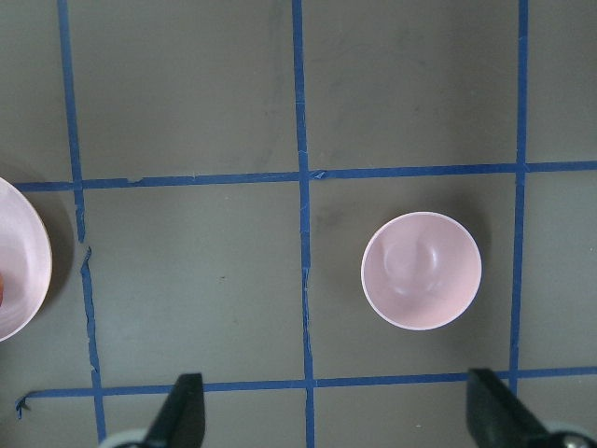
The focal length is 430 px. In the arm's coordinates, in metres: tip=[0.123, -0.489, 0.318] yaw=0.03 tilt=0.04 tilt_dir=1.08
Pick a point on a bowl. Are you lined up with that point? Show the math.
Bowl: pixel (422, 260)
Where the gripper would land: (308, 258)
Error right in the picture ~ 0.124 m
Error up in the picture ~ -0.005 m
Picture right, in the arm's axes = (cos(yaw), sin(yaw)) = (cos(0.03), sin(0.03)) = (1.000, 0.030)
Picture up, in the arm's axes = (-sin(yaw), cos(yaw)) = (-0.030, 1.000)
Move = error right * picture right + error up * picture up = 0.124 * (1.000, 0.030) + (-0.005) * (-0.030, 1.000) = (0.124, -0.001) m
Target = tip + move = (0.123, -0.489) + (0.124, -0.001) = (0.247, -0.490) m
Length of the move = sqrt(0.124**2 + (-0.001)**2) = 0.124 m
Lined up (within 0.02 m)? 0.124 >= 0.02, so no
